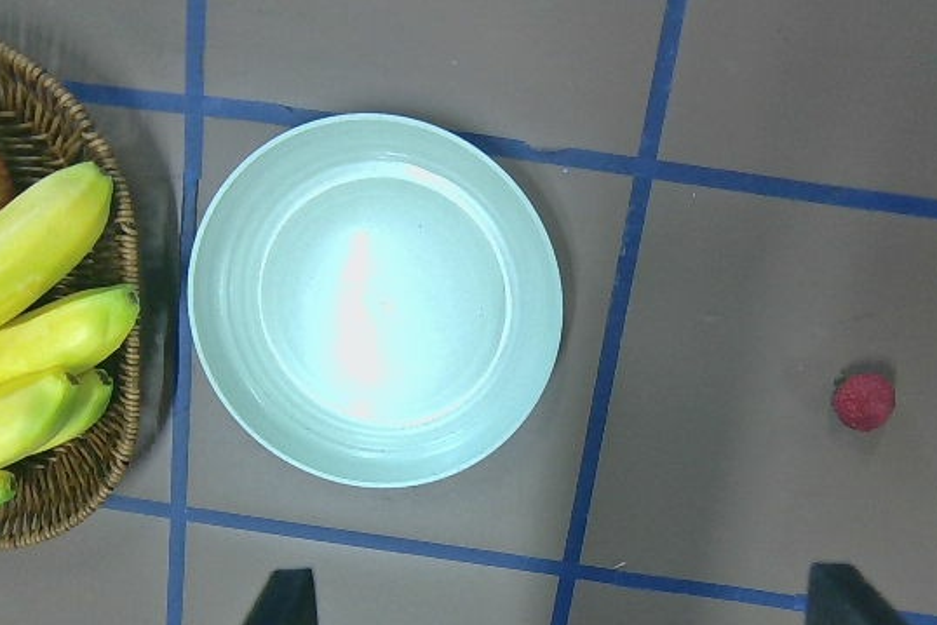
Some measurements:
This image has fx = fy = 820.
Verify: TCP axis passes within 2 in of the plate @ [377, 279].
No.
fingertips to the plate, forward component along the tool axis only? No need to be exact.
12 in.
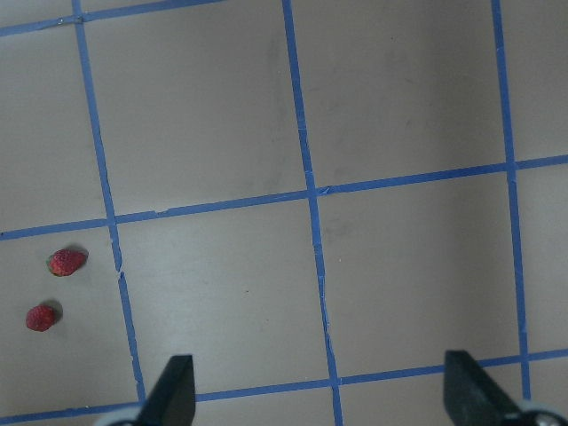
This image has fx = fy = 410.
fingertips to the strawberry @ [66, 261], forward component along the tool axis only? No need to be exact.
12 in.
